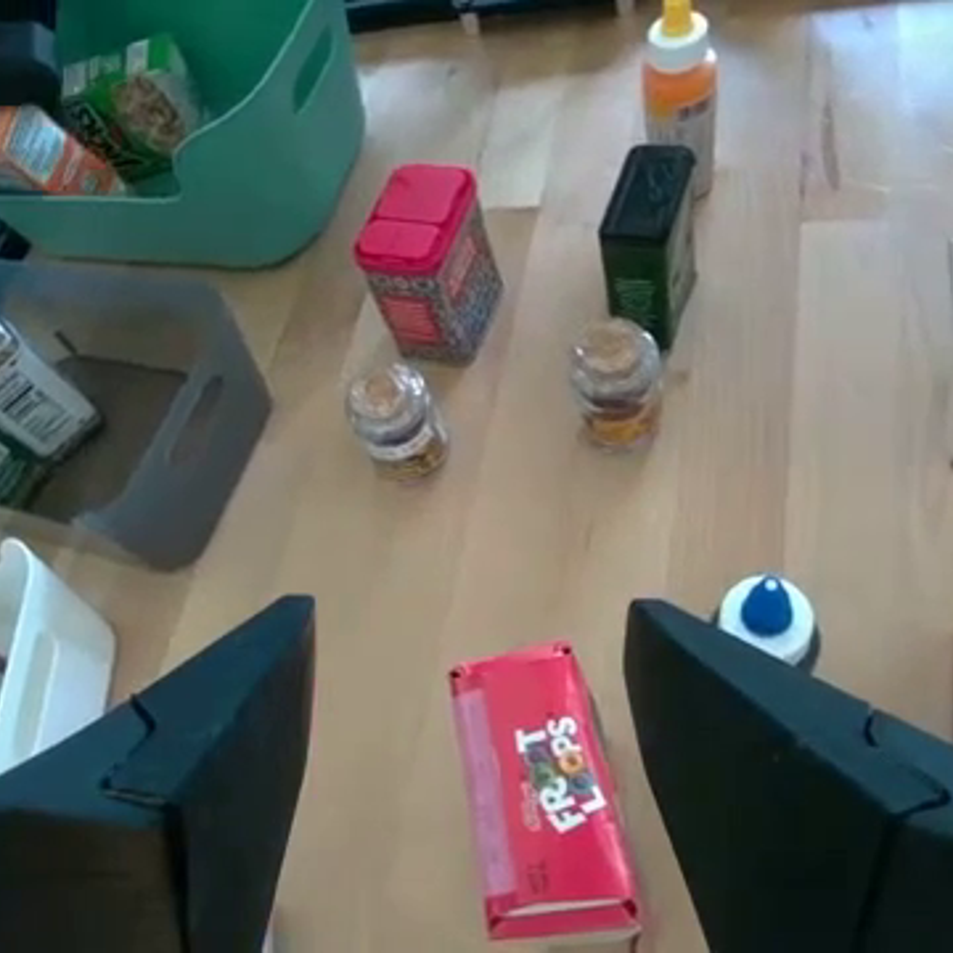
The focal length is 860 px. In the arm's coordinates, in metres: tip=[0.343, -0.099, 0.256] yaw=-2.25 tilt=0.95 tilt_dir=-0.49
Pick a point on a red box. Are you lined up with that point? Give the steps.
Red box: at (536, 771)
Where the gripper would land if lowered straight down: (563, 837)
Error right in the image ≈ -0.005 m
Error up in the image ≈ 0.018 m
Image right, in the arm's axes = (cos(yaw), sin(yaw)) = (cos(-2.25), sin(-2.25)) = (-0.628, -0.778)
Image up, in the arm's axes = (-sin(yaw), cos(yaw)) = (0.778, -0.628)
Move = error right × image right + error up × image up = -0.005 × (-0.628, -0.778) + 0.018 × (0.778, -0.628) = (0.017, -0.007) m
Target = tip + move = (0.343, -0.099) + (0.017, -0.007) = (0.360, -0.106) m
Distance to move = √(0.017² + (-0.007)²) = 0.018 m
Lined up (within 0.02 m)? 0.018 < 0.02, so yes
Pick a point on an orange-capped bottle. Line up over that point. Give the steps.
Orange-capped bottle: at (679, 78)
Where the gripper would land if lowered straight down: (563, 837)
Error right in the image ≈ 0.091 m
Error up in the image ≈ 0.344 m
Image right, in the arm's axes = (cos(yaw), sin(yaw)) = (cos(-2.25), sin(-2.25)) = (-0.628, -0.778)
Image up, in the arm's axes = (-sin(yaw), cos(yaw)) = (0.778, -0.628)
Move = error right × image right + error up × image up = 0.091 × (-0.628, -0.778) + 0.344 × (0.778, -0.628) = (0.210, -0.287) m
Target = tip + move = (0.343, -0.099) + (0.210, -0.287) = (0.553, -0.386) m
Distance to move = √(0.210² + (-0.287)²) = 0.356 m
Lined up before moving (within 0.02 m)? 0.356 ≥ 0.02, so no
